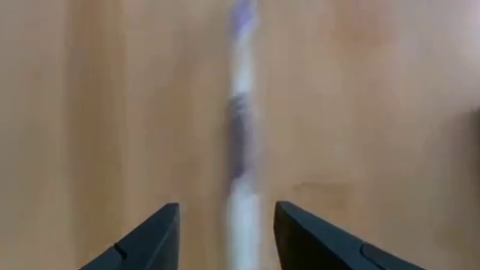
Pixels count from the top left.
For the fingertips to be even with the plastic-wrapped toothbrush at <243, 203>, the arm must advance 8 centimetres.
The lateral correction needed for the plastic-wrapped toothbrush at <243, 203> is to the right.
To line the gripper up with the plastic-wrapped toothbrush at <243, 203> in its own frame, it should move 1 centimetre right and 3 centimetres down.
